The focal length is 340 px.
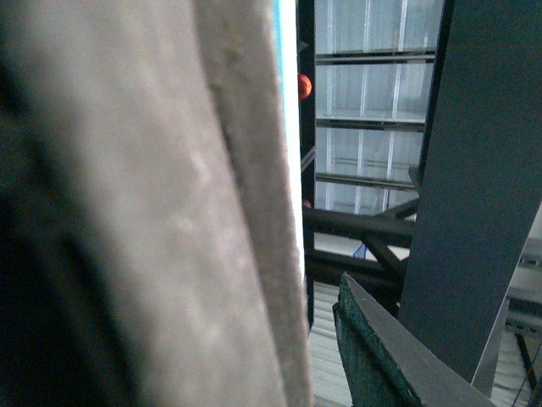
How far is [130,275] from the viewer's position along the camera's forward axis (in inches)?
2.28

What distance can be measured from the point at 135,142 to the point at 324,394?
0.05 m

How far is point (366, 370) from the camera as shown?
0.08 meters

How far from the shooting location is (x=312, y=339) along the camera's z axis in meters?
0.07

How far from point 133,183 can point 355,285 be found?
0.07 meters

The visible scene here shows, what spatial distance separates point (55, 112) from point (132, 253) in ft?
0.08

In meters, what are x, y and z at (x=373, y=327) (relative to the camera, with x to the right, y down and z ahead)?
(0.023, 0.027, 0.075)

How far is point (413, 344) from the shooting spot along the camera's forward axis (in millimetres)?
68

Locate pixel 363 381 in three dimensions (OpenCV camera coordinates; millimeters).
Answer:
(21, 39, 76)

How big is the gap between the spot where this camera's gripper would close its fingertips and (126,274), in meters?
0.06

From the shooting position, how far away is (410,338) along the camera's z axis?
7.0 centimetres

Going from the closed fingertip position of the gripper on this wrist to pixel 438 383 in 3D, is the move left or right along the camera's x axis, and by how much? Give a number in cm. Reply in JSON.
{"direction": "right", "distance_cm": 2.1}

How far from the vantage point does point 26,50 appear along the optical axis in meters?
0.05

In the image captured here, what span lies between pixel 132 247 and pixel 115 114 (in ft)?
0.07

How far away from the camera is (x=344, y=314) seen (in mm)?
90

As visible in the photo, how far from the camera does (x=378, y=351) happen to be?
0.242 ft

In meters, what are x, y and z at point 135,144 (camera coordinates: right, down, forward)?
(-0.024, -0.011, 0.059)

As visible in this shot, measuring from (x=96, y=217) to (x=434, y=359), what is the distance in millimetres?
66

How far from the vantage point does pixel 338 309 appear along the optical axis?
0.306ft

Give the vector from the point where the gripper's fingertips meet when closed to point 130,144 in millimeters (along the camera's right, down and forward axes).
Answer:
(-33, -32, -43)

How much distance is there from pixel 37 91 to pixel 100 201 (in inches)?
0.75
